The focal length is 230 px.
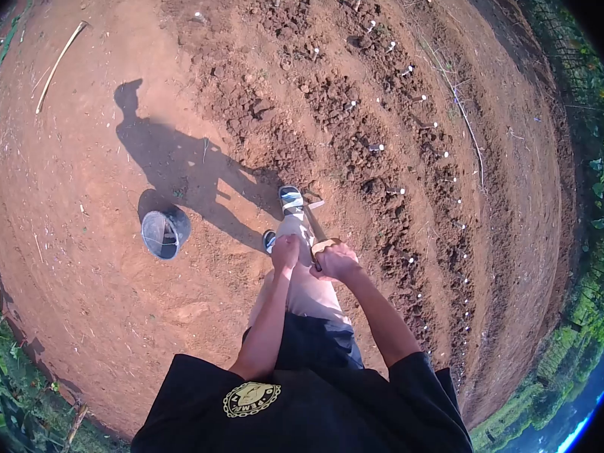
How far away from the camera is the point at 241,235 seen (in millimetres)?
1310

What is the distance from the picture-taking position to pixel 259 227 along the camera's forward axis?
4.329 ft

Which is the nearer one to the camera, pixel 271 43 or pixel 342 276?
pixel 342 276

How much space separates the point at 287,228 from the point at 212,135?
84.1 centimetres

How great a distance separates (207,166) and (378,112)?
1022 mm

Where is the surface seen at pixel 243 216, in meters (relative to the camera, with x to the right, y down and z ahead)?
(-0.332, -0.059, 1.289)

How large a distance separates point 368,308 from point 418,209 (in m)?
1.142

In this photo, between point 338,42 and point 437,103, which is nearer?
point 338,42

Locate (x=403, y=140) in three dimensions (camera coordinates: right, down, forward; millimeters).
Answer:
(624, -522, 1242)

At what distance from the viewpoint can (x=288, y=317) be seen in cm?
53.7

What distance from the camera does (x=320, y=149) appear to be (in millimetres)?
1228

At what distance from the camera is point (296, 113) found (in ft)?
3.801

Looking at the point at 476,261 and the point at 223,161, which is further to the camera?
the point at 476,261

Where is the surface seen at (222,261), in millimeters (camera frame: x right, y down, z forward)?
(-504, 225, 1412)

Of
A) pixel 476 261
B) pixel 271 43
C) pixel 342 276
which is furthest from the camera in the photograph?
pixel 476 261

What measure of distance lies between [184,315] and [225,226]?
0.908 meters

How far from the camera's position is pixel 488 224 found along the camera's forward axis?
1.577 metres

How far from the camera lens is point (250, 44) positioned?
1004 mm

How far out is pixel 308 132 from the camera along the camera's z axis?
1188 mm

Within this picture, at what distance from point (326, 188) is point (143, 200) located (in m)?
1.257

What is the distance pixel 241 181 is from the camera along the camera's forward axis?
1253mm

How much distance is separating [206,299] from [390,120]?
1786 millimetres

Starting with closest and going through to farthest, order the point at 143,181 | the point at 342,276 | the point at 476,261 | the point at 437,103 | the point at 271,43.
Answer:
the point at 342,276 < the point at 271,43 < the point at 437,103 < the point at 143,181 < the point at 476,261
